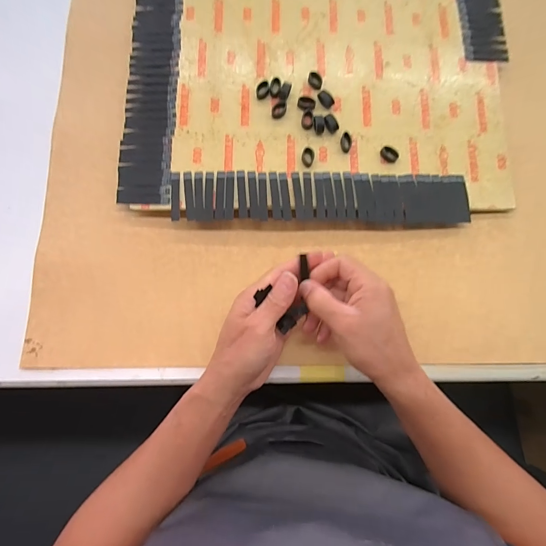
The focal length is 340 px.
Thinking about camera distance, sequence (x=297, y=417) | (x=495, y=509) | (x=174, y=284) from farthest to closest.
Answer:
(x=297, y=417)
(x=174, y=284)
(x=495, y=509)

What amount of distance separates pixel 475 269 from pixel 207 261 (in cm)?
30.2

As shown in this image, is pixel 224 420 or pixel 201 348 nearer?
pixel 224 420

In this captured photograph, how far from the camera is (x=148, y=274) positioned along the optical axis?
1.254 feet

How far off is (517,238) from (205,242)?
0.362m

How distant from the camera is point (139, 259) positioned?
0.383 meters

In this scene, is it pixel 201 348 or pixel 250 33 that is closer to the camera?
pixel 201 348

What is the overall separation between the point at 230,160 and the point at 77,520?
0.385 m

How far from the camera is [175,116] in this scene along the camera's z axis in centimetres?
39.8

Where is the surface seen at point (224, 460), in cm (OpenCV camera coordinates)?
(-6.2, 23.9, 43.3)

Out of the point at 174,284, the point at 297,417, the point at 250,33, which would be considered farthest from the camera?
the point at 297,417

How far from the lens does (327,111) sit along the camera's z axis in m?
0.395

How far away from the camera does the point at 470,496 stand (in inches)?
11.30

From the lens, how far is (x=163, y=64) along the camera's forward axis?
0.408 meters

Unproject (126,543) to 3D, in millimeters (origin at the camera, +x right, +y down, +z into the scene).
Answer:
(-126, 233, 291)

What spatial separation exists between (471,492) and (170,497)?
26.2cm

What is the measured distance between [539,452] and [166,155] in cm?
120.9

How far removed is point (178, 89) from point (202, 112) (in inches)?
1.65

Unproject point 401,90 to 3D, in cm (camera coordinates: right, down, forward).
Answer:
(15.6, -22.2, 41.3)

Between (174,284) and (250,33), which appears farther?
(250,33)

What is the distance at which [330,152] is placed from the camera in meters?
0.393

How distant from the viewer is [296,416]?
481 mm

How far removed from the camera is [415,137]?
40.4cm
